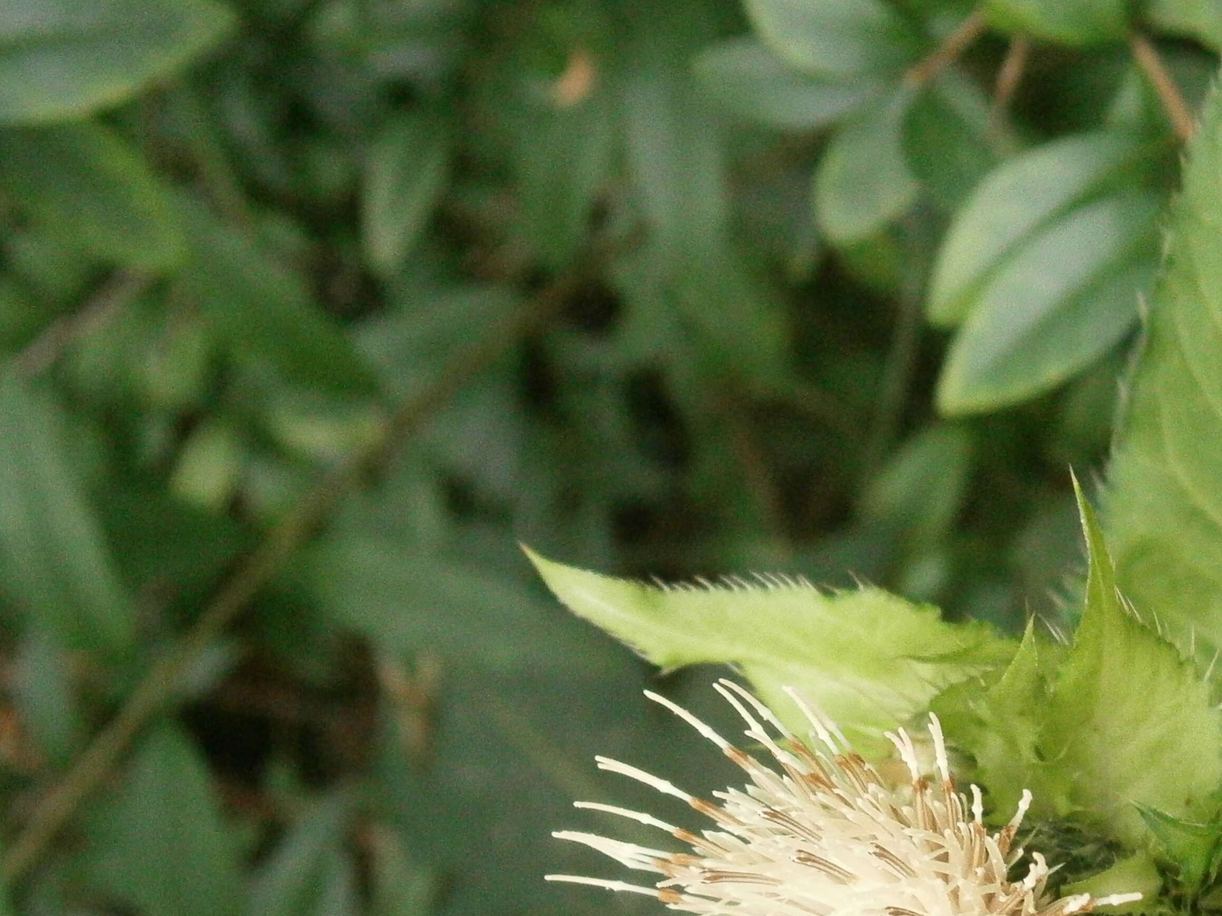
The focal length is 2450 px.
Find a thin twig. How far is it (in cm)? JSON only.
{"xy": [263, 571], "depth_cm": 21.5}
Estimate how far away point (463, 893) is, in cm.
23.5
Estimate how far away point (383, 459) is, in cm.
22.7
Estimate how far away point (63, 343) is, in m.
0.237
